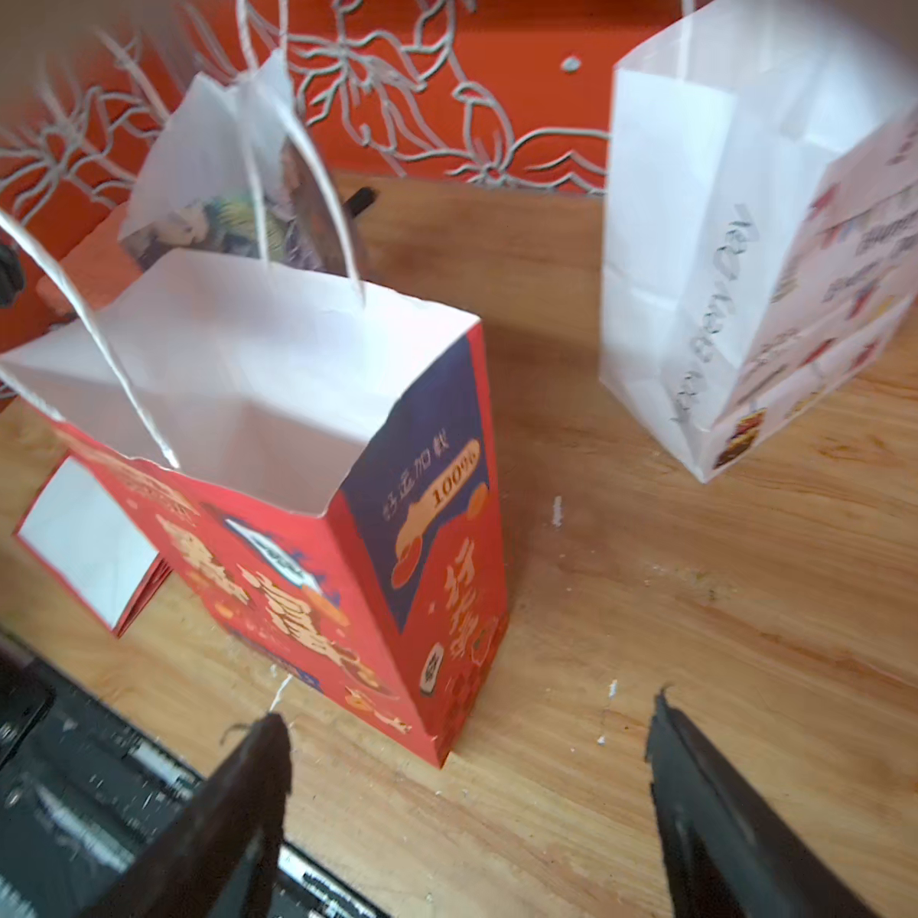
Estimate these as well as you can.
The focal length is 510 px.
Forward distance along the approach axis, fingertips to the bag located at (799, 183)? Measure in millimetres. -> Approximately 207 mm.
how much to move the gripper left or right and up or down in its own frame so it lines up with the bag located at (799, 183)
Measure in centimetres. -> Right 15 cm / up 8 cm.
